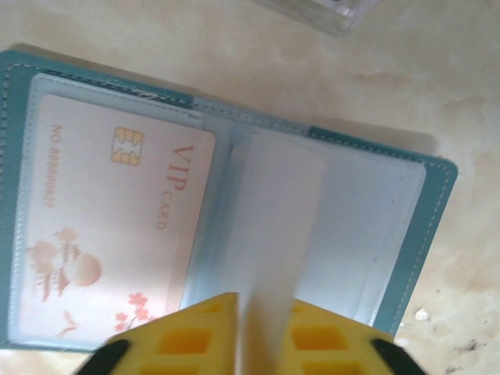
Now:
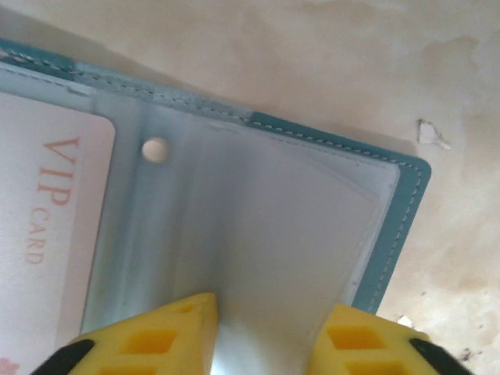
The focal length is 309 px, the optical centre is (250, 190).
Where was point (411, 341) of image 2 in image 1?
on the gripper
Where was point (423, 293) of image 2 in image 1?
[438, 291]
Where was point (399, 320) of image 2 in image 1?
[418, 312]
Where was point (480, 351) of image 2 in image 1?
[485, 343]
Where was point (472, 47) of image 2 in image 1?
[482, 105]
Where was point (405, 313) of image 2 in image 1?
[423, 306]
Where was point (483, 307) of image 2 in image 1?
[487, 306]
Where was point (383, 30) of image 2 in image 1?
[417, 93]
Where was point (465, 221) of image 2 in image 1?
[474, 235]
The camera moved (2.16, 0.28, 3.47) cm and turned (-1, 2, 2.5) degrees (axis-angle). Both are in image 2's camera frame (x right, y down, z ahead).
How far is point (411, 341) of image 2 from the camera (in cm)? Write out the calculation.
In image 1: it moves with the camera, so can't triangulate
Depth ≈ 6.2 cm
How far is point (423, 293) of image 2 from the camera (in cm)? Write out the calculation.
In image 1: (438, 291)
Lens distortion: small
Without the rotation = (438, 291) rotated by (1, -2, -2.5) degrees = (427, 275)
Disparity in y = 275 - 293 = -18 px
Pixels from centre = 275 - 190 = 85 px
Depth = (focal length × move down - pixels from centre × move ahead) / disparity = (309 × 0.28 - 85 × 3.47) / (-18) = (86.52 - 294.95) / (-18) = -208.43 / (-18) = 11.6 cm
